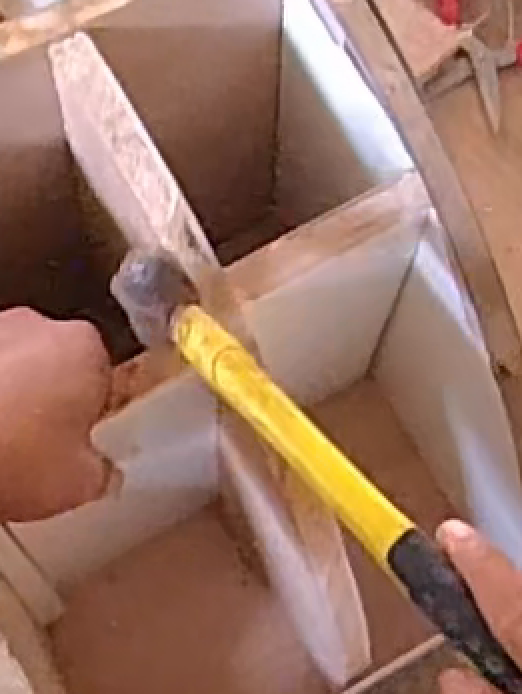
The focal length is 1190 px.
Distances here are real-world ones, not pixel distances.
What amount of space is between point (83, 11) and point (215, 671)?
0.401 metres

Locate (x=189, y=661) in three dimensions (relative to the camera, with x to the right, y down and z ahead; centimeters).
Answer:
(-4.2, 18.4, 72.7)

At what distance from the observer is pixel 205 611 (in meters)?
0.731

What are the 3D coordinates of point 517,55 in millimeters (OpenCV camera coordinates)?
(199, -227, 898)

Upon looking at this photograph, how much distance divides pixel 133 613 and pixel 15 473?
0.966 feet

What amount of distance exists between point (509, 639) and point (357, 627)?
8.74 inches

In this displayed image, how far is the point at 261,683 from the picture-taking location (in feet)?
2.386

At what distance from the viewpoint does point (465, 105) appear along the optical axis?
878 mm

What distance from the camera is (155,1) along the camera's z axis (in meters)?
0.529

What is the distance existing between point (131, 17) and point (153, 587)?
0.355m

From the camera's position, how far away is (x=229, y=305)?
1.700 ft

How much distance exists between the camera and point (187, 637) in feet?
2.391

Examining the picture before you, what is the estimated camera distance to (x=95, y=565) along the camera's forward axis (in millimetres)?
711

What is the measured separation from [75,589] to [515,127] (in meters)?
0.458

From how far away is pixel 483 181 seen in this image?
865 millimetres

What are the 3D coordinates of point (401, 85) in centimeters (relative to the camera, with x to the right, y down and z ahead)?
(6.4, -12.0, 53.2)

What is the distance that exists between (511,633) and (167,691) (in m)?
0.371

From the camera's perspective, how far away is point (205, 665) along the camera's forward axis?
0.728 m
